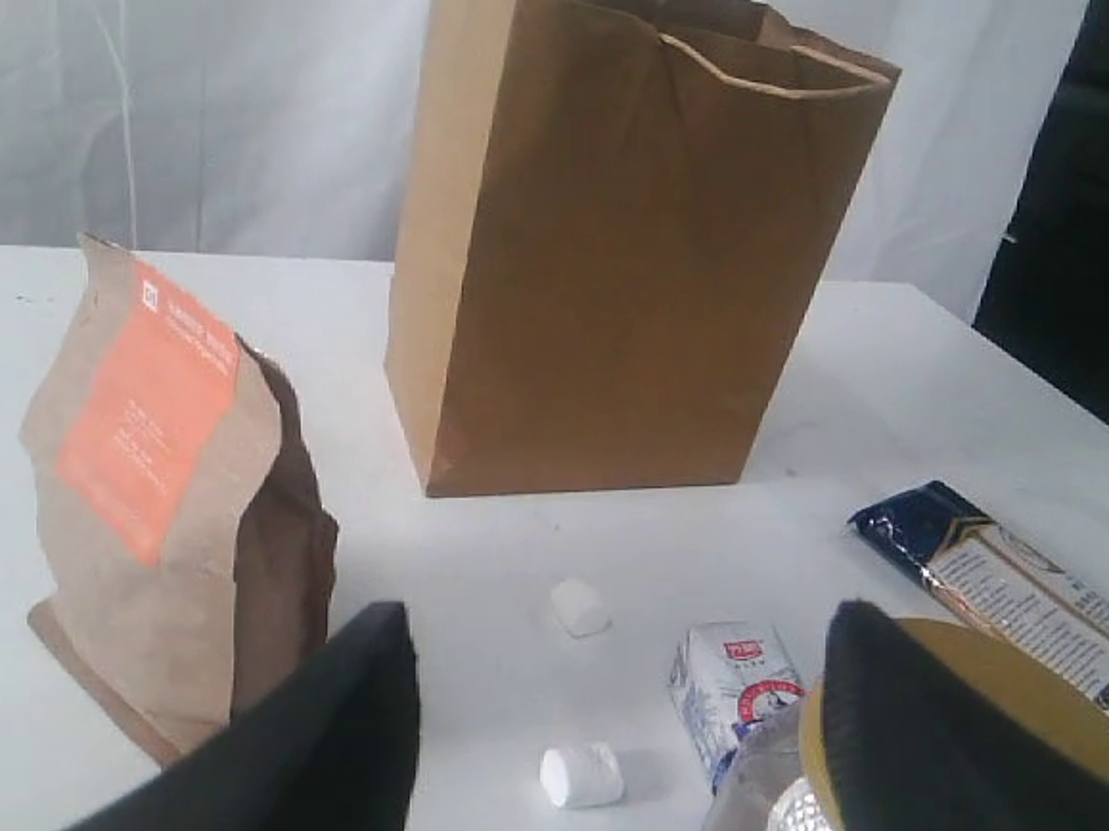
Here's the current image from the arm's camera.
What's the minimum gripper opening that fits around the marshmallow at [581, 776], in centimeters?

3

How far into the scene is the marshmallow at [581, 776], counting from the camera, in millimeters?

388

